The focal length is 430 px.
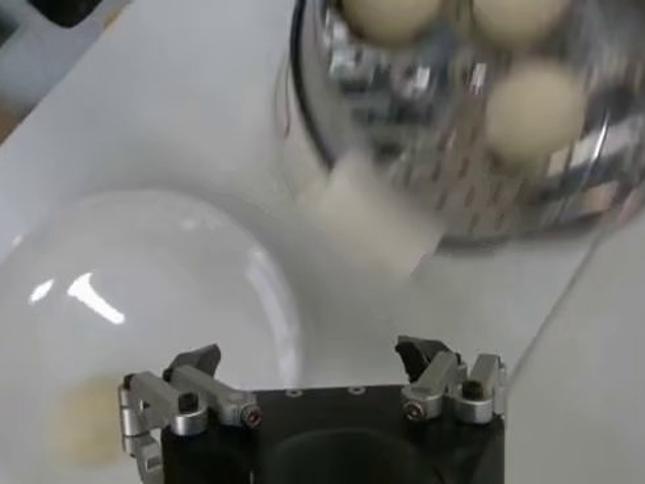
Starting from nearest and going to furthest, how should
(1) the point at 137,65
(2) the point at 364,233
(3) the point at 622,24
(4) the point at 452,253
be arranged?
(2) the point at 364,233, (3) the point at 622,24, (1) the point at 137,65, (4) the point at 452,253

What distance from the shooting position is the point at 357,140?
34.0 cm

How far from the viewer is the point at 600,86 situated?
0.396 m

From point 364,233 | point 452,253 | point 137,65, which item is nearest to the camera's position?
point 364,233

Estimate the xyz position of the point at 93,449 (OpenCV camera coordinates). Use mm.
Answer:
(-228, 206, 407)

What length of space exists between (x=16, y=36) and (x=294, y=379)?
0.881 meters

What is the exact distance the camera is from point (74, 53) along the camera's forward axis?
2.778 ft

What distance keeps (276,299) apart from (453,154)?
225mm

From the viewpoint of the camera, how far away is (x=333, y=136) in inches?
12.53

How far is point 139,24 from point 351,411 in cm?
44.8

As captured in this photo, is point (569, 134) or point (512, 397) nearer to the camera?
point (569, 134)

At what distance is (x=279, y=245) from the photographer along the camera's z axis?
1.567 ft

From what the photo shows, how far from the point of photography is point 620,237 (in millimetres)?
586

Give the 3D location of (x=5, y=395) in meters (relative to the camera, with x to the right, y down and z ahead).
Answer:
(-0.303, 0.147, 0.385)

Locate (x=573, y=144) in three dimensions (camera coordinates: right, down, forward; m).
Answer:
(0.208, -0.081, 0.378)

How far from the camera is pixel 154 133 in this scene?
0.439 meters

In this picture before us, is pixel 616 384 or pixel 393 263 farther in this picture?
pixel 616 384

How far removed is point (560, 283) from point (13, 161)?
64.6 centimetres

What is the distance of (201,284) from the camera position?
0.440 metres

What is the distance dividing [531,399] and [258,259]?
384 mm

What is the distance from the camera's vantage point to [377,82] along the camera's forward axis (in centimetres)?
34.6

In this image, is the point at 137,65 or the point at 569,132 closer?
the point at 569,132

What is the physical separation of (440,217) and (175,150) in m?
0.275
